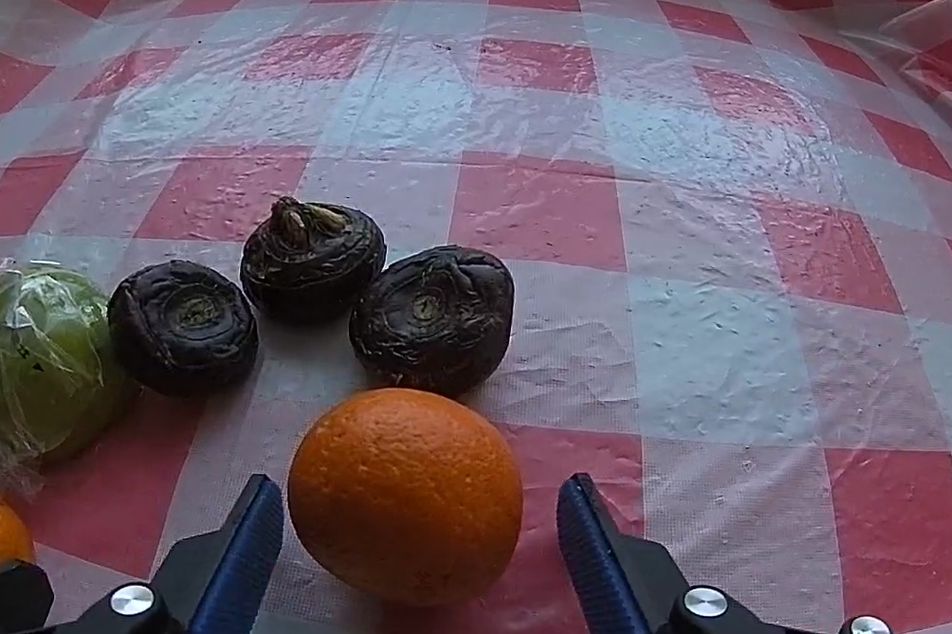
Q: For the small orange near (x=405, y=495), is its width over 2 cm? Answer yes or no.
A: Yes
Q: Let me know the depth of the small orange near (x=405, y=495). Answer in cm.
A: Approximately 9.3 cm
